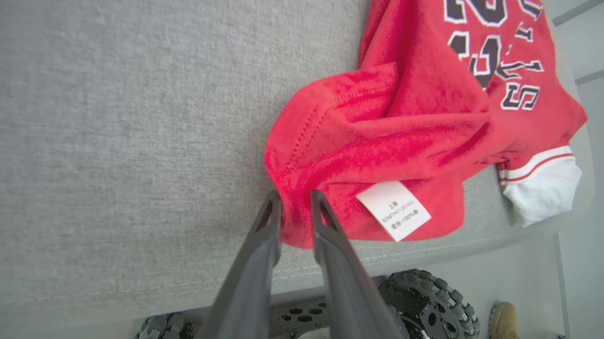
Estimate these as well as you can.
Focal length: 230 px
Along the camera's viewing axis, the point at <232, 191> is 122 mm out.
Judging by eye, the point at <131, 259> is 104 mm from the camera.
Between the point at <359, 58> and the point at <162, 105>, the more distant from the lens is the point at <359, 58>.
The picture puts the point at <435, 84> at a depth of 136 mm.
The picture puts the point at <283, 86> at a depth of 134 mm.
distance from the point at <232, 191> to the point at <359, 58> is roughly 122 mm
